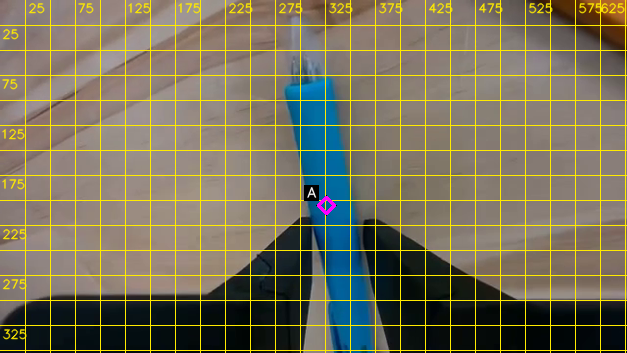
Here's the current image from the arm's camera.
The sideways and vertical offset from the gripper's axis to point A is 0.7 cm to the left and 1.7 cm up.
